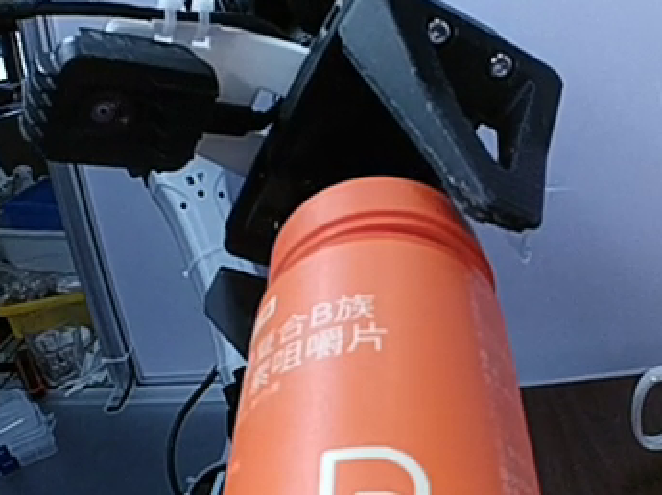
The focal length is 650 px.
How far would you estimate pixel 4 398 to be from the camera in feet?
2.270

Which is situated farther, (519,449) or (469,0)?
(469,0)

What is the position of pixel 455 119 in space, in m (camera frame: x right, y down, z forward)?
(0.027, -0.028, 0.139)

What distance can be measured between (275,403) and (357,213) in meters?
0.045

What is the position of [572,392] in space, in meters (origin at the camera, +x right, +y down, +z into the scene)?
(0.267, 0.159, 0.676)

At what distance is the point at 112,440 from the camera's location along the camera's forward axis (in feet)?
2.308

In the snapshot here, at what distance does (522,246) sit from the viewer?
707mm

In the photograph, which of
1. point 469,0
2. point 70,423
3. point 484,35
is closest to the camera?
point 484,35

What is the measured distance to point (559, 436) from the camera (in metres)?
0.615

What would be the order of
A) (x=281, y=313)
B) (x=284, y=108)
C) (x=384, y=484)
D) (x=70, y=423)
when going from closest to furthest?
(x=384, y=484)
(x=281, y=313)
(x=284, y=108)
(x=70, y=423)

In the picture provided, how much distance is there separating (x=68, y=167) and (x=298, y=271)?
26.04 inches

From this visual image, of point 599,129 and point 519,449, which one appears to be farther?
point 599,129

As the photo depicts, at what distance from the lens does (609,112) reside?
2.118 ft

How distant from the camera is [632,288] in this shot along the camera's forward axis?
0.713m

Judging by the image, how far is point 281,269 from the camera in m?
0.128

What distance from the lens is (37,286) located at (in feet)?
3.149

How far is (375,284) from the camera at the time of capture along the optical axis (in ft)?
0.357

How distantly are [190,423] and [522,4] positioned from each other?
58.4cm

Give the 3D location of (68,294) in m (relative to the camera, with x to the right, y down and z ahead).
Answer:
(-0.397, 0.067, 0.929)

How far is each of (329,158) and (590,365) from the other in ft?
2.169

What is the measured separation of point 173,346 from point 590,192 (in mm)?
530

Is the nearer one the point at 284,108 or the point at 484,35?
the point at 484,35

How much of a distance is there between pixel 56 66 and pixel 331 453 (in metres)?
0.131
